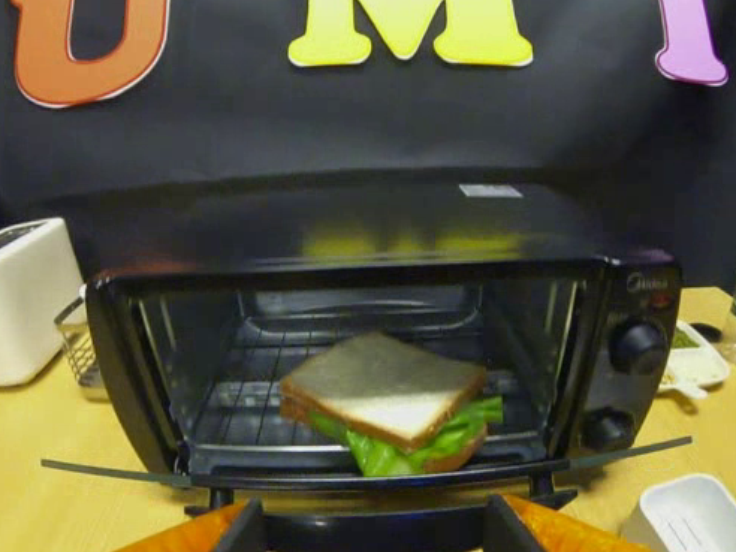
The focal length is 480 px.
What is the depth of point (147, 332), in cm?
24.4
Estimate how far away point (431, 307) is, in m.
0.431
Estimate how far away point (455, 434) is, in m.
0.281
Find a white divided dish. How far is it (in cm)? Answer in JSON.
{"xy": [690, 521], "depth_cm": 24.0}
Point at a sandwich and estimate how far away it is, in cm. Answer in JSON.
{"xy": [383, 394], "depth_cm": 28.4}
